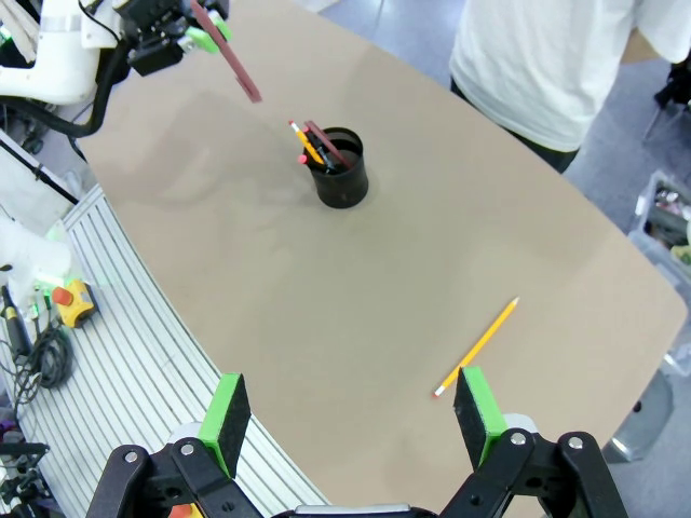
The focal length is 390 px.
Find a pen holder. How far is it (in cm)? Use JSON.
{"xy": [341, 188], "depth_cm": 53.8}
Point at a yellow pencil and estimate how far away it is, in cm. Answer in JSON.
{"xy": [510, 308], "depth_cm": 51.5}
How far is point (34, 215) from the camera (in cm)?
107.3
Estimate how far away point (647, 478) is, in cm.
110.2
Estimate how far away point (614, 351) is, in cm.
47.6
